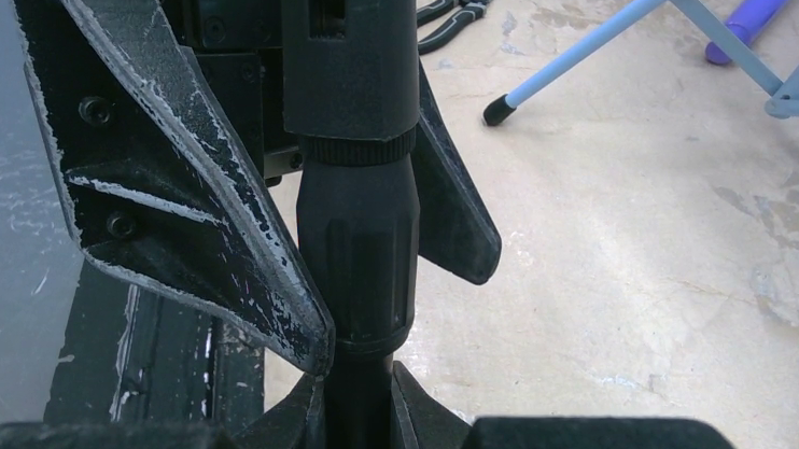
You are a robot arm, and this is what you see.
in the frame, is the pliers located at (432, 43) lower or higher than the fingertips In the frame, the pliers located at (432, 43) appears higher than the fingertips.
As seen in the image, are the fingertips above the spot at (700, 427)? Yes.
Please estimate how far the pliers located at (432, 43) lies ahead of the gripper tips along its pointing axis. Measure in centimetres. Ignoring sideways offset, the pliers located at (432, 43) is ahead of the fingertips along the tool axis by 42.1 cm.
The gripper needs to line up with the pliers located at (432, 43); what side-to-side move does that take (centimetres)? The left/right displacement of the pliers located at (432, 43) relative to the tool tip is 7.7 cm right.
